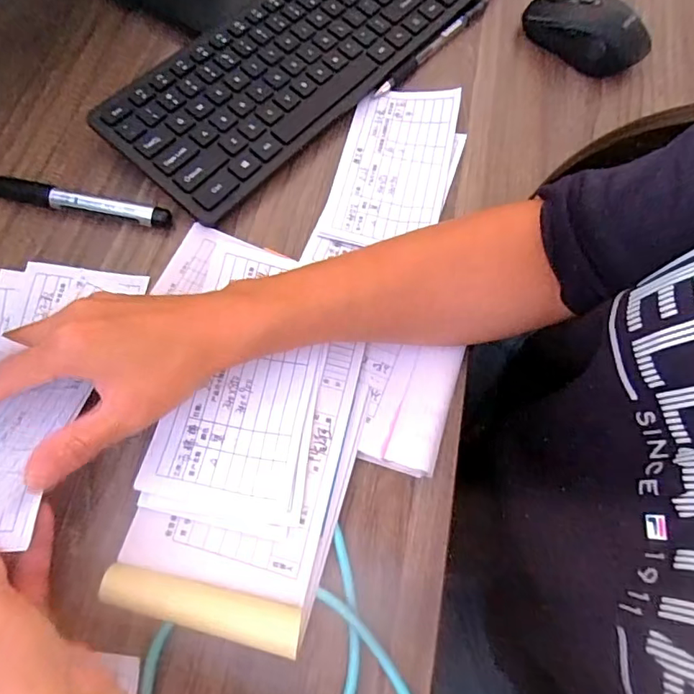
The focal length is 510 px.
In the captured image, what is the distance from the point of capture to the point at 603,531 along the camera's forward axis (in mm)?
248

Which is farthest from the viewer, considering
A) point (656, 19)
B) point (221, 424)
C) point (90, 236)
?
point (656, 19)

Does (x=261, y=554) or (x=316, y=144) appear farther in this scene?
(x=316, y=144)

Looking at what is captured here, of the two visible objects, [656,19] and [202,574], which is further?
[656,19]

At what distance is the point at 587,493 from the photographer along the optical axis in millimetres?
262

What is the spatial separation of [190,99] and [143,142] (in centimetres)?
5.0

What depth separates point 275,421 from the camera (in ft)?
0.93

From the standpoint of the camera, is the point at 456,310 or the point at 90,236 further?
the point at 90,236

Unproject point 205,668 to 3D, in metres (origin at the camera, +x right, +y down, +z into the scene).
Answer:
(-0.068, 0.151, 0.255)

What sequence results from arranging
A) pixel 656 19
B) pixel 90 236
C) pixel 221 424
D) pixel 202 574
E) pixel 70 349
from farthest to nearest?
pixel 656 19 > pixel 90 236 > pixel 221 424 > pixel 202 574 > pixel 70 349

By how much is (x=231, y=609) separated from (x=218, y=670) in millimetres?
36

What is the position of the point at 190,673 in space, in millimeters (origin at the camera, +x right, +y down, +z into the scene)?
(-75, 152, 252)

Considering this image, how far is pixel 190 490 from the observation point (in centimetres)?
26.5

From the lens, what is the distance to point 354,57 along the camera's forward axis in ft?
1.26

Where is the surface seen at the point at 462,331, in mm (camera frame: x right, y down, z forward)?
(65, -10, 296)

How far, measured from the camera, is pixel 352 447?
28.9cm

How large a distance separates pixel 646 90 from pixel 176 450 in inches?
17.95

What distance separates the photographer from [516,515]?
30.8 cm

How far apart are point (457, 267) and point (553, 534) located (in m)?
0.14

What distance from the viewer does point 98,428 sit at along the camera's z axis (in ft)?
0.73

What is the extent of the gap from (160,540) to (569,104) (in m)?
0.43

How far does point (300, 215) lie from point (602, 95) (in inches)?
10.77

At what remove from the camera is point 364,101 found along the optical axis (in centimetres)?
38.2
